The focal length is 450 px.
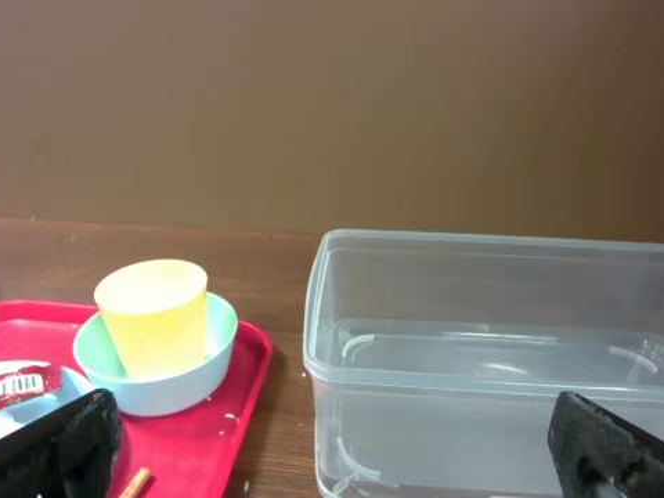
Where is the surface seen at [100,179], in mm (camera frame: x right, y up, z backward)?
(-322, 97, -623)

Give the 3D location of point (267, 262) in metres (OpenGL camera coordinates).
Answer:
(-0.077, -0.016, -0.542)

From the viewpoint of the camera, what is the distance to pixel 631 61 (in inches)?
19.65

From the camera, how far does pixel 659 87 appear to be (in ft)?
1.665

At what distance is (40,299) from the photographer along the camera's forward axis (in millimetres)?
463

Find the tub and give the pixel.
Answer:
[519, 361]

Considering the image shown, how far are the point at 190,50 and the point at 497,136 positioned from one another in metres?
0.387

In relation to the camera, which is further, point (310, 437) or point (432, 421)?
point (310, 437)

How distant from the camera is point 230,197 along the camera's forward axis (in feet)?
2.025

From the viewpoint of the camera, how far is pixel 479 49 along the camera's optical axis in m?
0.508

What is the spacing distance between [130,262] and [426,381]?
429mm

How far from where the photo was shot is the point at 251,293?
1.574 feet

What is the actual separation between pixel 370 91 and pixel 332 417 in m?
0.412

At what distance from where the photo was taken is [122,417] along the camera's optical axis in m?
0.321

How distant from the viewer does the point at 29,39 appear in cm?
54.8

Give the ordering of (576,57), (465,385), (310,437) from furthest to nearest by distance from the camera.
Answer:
1. (576,57)
2. (310,437)
3. (465,385)

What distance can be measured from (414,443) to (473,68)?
17.04 inches

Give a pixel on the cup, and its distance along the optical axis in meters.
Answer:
[152, 317], 0.294 meters

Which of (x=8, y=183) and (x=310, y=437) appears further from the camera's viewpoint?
(x=8, y=183)
